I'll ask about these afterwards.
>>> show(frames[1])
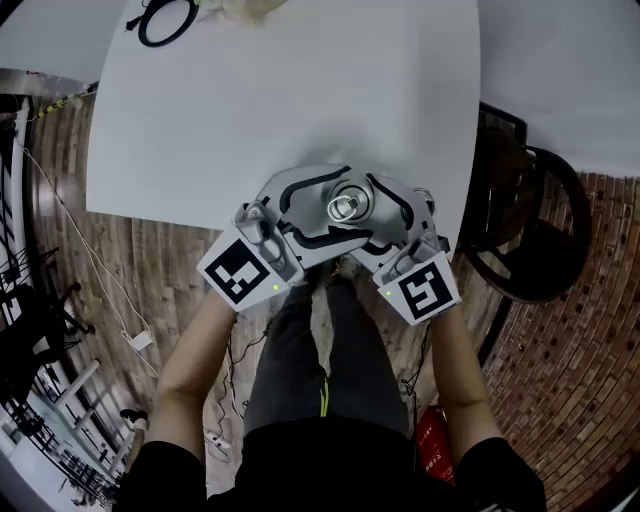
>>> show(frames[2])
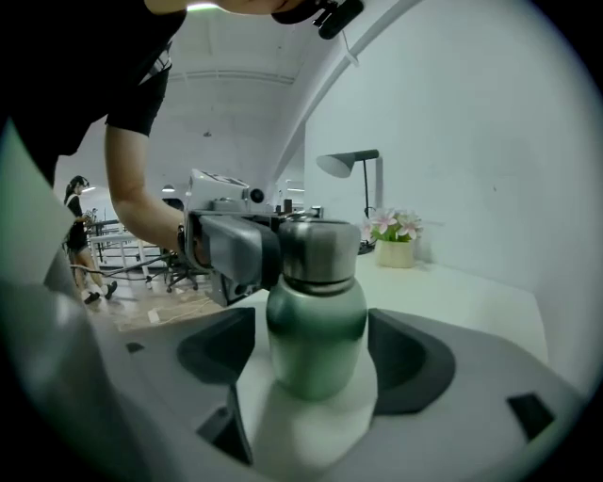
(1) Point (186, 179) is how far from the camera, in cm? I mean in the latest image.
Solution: 368.1 cm
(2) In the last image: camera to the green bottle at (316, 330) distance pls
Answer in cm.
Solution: 7.4 cm
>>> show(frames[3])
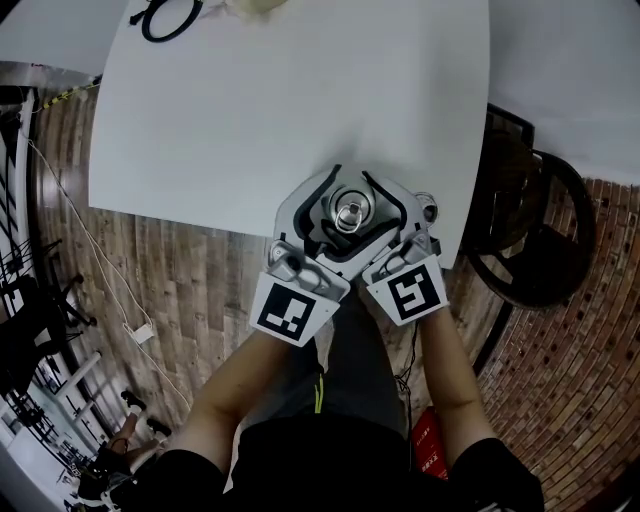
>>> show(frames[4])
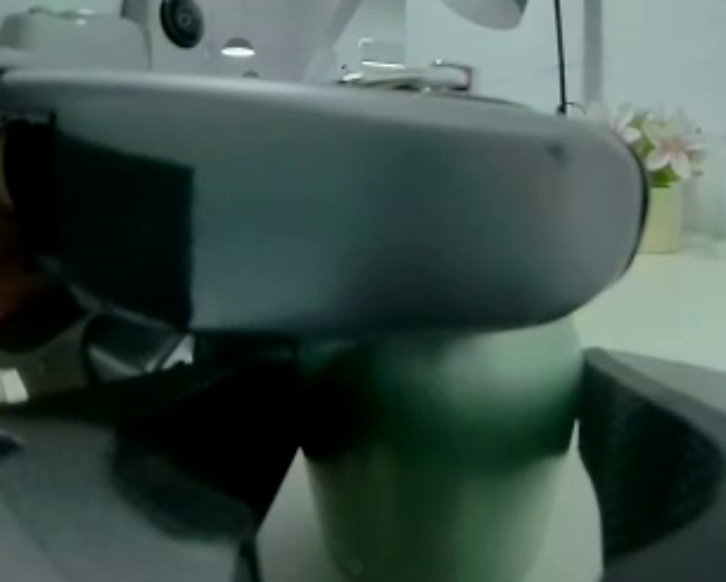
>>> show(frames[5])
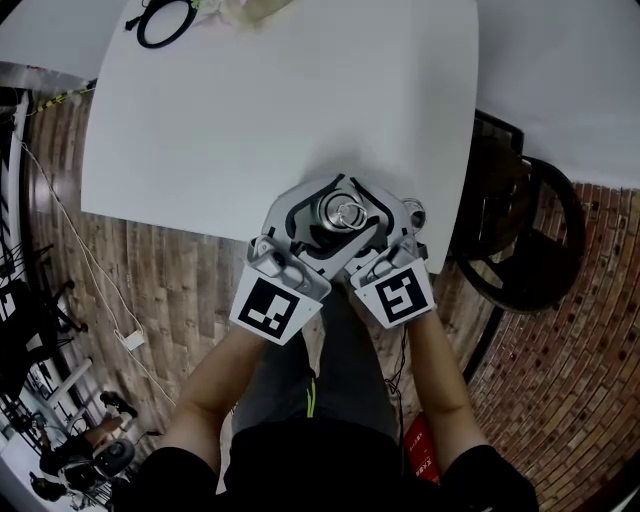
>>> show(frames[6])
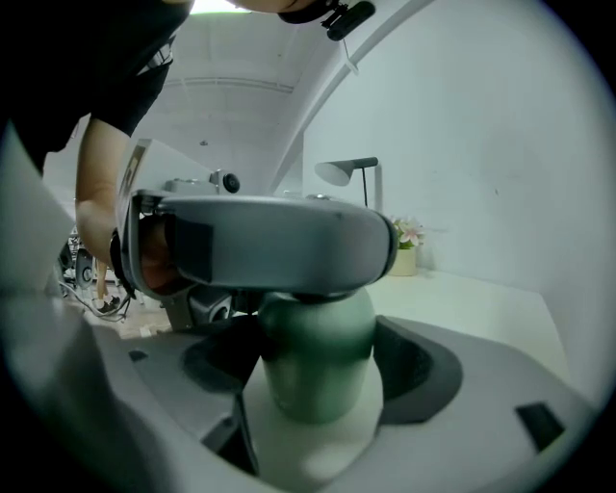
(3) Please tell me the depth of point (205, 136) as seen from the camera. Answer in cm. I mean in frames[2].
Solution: 269.6 cm
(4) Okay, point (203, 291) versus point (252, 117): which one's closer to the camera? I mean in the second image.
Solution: Point (203, 291)
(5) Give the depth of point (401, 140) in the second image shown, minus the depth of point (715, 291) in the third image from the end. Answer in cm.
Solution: 22.1 cm
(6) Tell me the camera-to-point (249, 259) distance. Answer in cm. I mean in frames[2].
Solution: 6.5 cm
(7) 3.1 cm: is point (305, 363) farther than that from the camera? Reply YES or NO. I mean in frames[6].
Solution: YES
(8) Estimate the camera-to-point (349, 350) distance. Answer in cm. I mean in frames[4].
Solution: 9.2 cm
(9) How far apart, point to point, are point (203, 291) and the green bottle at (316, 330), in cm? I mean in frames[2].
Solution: 211.6 cm
